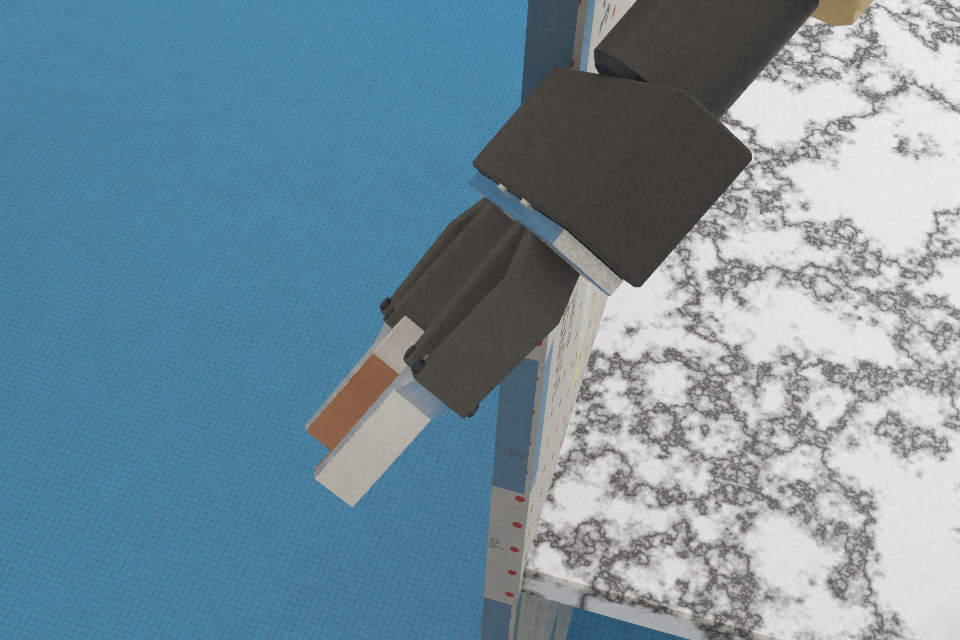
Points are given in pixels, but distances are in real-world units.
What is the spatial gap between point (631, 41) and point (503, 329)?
0.310 ft

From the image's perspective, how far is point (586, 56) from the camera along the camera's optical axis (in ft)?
1.58

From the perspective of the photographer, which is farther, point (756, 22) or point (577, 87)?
point (577, 87)

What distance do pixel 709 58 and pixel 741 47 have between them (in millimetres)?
10

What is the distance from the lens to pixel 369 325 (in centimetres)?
201.0

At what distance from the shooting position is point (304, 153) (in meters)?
2.23

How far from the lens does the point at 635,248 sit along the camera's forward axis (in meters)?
0.34

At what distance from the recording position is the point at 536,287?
1.192 ft

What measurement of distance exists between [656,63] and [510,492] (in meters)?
0.35

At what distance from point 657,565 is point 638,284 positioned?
468 millimetres

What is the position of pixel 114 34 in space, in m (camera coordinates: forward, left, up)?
(2.395, 0.643, 0.502)

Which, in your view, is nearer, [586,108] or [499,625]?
[586,108]

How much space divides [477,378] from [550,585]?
1.438ft

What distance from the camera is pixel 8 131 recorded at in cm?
223.7

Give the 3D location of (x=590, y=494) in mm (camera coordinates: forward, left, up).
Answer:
(812, -66, -104)

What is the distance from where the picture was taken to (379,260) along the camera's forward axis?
2.09m

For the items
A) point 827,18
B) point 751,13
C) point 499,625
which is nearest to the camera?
point 751,13

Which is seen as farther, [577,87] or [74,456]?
[74,456]

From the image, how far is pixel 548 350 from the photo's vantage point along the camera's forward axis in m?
0.61

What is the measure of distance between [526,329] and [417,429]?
0.159 ft

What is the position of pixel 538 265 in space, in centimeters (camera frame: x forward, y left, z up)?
(36.7, -1.6, 1.5)

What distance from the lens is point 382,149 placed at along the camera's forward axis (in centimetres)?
223.9

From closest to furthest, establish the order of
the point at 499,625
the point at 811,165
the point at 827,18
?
the point at 827,18
the point at 499,625
the point at 811,165
